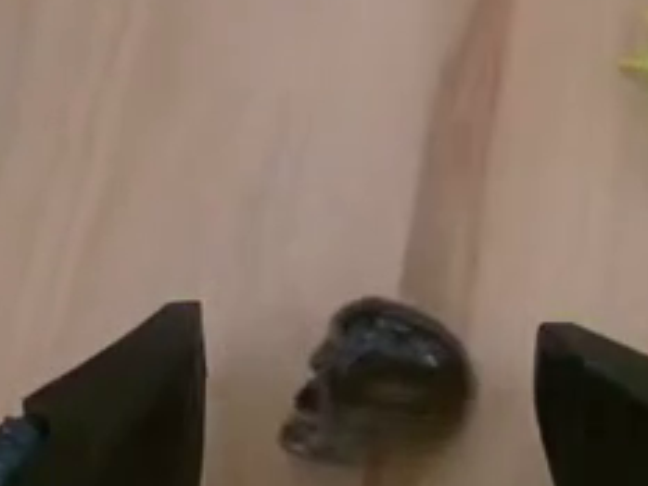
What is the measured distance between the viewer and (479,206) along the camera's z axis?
133 mm

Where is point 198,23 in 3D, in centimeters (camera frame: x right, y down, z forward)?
(-2.0, -3.6, 14.4)

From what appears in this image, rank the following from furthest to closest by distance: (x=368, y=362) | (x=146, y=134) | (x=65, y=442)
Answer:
(x=146, y=134) > (x=368, y=362) > (x=65, y=442)

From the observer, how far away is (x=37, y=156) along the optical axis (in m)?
0.137

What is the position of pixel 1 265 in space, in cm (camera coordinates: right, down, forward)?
(-4.8, 0.3, 13.2)

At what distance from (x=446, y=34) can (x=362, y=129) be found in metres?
0.021

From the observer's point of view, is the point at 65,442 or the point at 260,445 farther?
the point at 260,445

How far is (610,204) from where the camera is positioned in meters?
0.133

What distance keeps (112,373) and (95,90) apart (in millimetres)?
70

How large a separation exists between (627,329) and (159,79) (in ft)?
0.258

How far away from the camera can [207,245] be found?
0.434 feet

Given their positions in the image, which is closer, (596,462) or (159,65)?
(596,462)

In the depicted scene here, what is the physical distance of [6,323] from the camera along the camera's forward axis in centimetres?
12.9

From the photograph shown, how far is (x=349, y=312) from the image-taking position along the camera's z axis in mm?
120

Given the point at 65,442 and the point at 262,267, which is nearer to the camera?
the point at 65,442

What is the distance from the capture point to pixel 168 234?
0.133 metres

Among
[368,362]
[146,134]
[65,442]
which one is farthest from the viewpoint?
[146,134]

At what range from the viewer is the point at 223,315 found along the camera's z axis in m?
0.129

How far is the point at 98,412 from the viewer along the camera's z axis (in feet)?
0.246

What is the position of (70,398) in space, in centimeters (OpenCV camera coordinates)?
(-2.2, 1.4, 7.8)

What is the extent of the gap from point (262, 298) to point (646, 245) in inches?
2.17

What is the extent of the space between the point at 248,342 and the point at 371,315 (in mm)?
20
